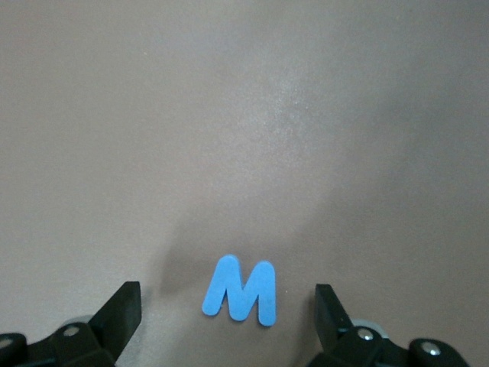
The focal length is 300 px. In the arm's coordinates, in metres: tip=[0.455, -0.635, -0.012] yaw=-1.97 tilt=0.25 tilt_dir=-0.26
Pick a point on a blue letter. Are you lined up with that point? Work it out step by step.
Blue letter: pixel (226, 279)
Spot straight below the gripper: (228, 298)
Gap right in the picture ≈ 0.001 m
Gap up in the picture ≈ 0.013 m
Picture right, in the arm's axes = (cos(yaw), sin(yaw)) = (cos(-1.97), sin(-1.97)) = (-0.389, -0.921)
Picture up, in the arm's axes = (-sin(yaw), cos(yaw)) = (0.921, -0.389)
Move = gap right × picture right + gap up × picture up = 0.001 × (-0.389, -0.921) + 0.013 × (0.921, -0.389) = (0.012, -0.006) m
Target = tip + move = (0.455, -0.635) + (0.012, -0.006) = (0.467, -0.641) m
Length of the move = √(0.012² + (-0.006)²) = 0.013 m
Lined up (within 0.02 m)? 0.013 < 0.02, so yes
